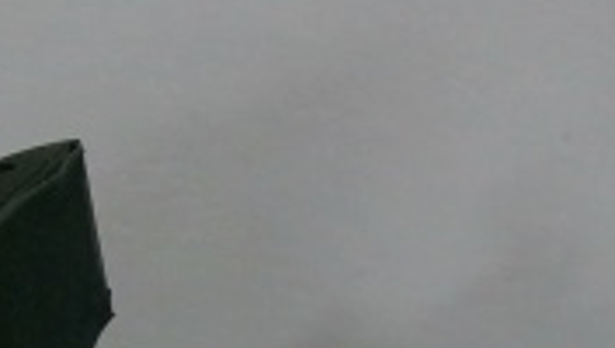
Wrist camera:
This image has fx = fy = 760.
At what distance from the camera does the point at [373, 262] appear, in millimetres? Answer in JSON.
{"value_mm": 149}
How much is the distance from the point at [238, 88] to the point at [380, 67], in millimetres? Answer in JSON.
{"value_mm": 33}
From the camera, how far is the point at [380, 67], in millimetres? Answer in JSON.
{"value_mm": 176}
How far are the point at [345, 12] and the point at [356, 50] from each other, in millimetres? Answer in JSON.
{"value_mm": 12}
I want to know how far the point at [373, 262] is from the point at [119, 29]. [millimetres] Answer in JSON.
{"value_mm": 84}
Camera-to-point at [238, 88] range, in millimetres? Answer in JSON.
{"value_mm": 174}
